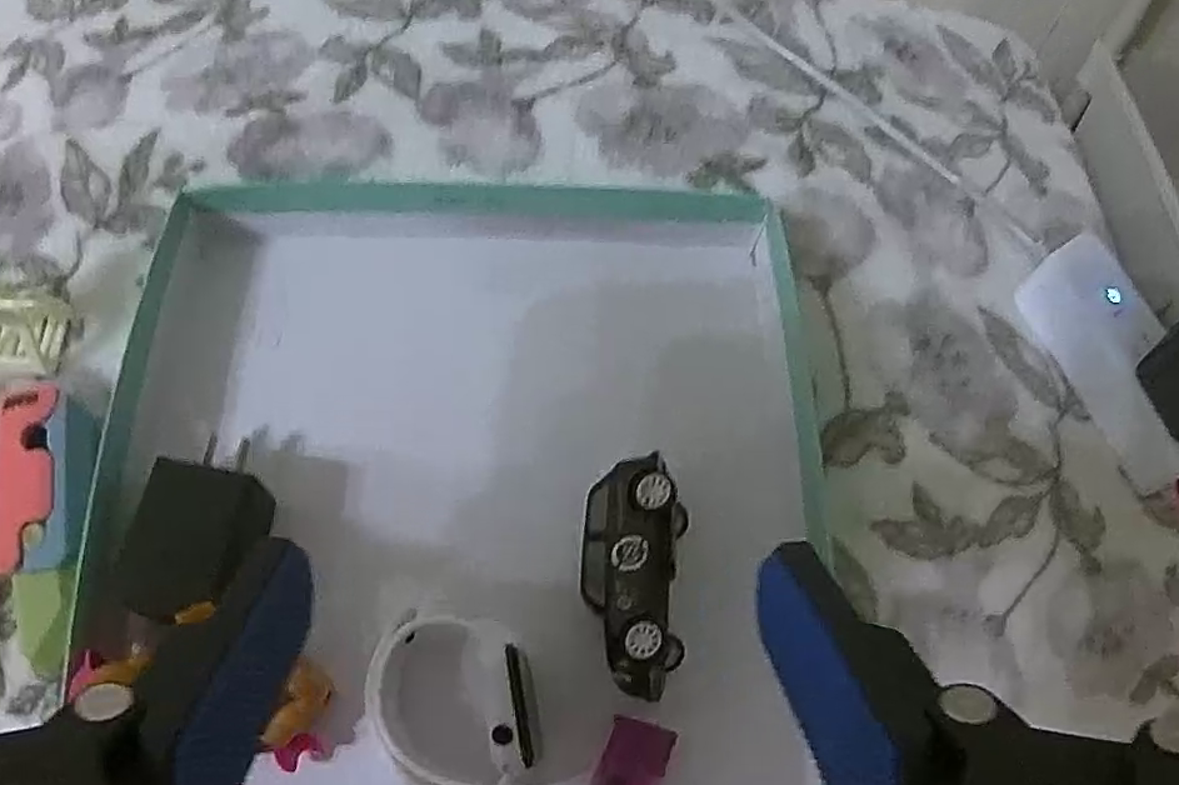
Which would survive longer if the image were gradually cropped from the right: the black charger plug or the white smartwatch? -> the black charger plug
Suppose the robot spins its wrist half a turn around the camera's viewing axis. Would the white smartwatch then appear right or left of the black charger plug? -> left
